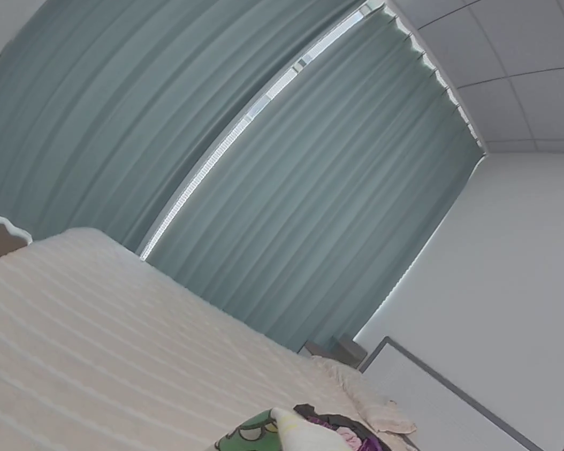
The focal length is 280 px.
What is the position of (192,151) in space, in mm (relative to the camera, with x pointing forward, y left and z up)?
(1664, 532, 452)

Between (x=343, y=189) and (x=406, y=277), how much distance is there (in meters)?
0.94

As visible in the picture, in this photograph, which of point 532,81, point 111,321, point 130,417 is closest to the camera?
point 130,417

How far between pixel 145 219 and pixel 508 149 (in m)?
3.02

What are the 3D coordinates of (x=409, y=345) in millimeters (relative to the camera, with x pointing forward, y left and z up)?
(1698, -898, -826)

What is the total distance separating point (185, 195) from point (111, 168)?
476 mm

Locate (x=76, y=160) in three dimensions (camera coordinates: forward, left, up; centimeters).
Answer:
(146.9, 120.3, 43.3)

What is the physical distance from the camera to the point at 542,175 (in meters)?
1.69

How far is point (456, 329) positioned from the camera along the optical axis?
59.09 inches

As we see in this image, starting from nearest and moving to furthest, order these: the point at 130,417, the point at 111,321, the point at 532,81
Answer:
the point at 130,417 < the point at 111,321 < the point at 532,81

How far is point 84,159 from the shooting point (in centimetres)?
148.3

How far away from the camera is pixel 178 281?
1.73 m

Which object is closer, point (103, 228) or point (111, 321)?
point (111, 321)

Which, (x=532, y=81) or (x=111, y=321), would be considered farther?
(x=532, y=81)

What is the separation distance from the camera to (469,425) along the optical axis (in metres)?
1.01

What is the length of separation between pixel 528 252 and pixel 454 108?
1464mm

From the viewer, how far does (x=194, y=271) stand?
1756 mm

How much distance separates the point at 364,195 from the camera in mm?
2051

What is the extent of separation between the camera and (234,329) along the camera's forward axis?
1331 mm

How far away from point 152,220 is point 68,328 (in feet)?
3.86

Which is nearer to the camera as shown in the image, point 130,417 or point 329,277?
point 130,417

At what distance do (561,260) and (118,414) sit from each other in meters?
2.17

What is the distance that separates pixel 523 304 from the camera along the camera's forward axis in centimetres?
124.3
